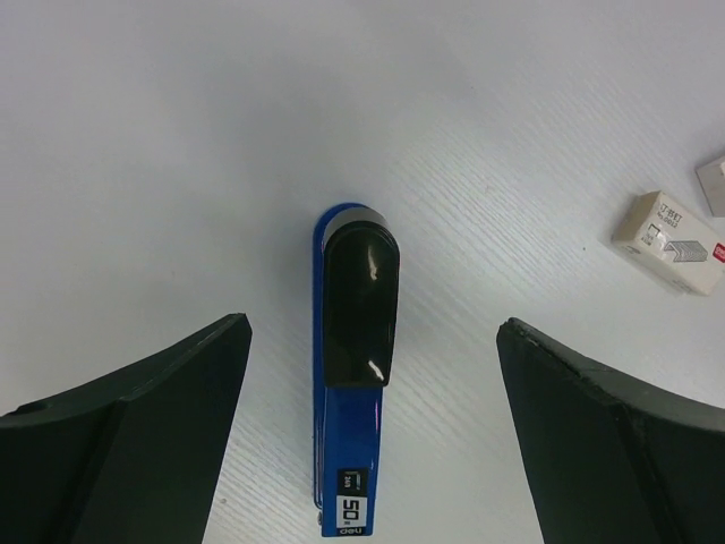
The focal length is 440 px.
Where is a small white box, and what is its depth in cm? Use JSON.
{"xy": [660, 235], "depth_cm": 22.1}
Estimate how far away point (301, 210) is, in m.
0.214
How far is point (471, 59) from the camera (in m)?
0.218
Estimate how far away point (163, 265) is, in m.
0.209
